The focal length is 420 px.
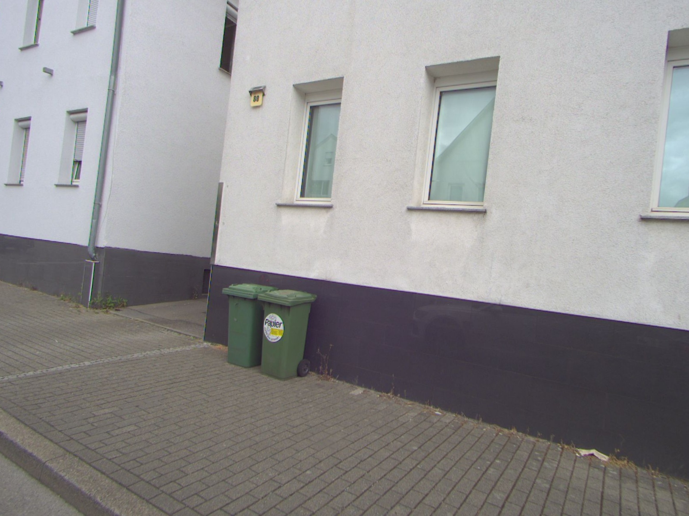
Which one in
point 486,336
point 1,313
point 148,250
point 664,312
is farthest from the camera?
point 148,250

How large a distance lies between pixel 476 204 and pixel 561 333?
149 cm

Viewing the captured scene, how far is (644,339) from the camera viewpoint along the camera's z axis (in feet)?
10.8

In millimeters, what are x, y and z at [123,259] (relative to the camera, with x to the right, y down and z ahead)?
(-4048, 28, 8009)

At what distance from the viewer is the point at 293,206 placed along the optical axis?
17.5 feet

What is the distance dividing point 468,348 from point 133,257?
664 centimetres

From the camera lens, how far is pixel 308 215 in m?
5.26

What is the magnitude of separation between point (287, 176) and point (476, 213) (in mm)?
2578

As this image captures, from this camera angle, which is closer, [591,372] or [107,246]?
[591,372]

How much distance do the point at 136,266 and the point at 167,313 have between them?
1.09 metres

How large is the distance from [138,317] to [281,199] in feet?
12.2

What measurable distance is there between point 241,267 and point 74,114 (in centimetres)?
577

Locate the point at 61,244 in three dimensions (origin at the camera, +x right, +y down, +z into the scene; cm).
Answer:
(-546, -25, 851)

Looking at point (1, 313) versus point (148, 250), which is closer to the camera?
point (1, 313)

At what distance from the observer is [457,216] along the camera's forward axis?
4.25 meters

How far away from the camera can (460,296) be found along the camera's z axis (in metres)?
4.15

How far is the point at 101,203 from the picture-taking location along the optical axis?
307 inches

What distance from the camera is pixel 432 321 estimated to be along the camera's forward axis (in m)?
4.28

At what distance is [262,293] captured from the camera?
4976 mm

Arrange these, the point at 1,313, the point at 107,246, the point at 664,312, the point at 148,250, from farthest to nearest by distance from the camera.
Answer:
the point at 148,250 > the point at 107,246 > the point at 1,313 > the point at 664,312

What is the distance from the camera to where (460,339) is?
408 centimetres

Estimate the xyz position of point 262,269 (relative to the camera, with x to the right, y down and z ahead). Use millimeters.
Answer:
(-1057, 145, 5572)

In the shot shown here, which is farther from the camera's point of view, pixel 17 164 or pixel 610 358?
pixel 17 164
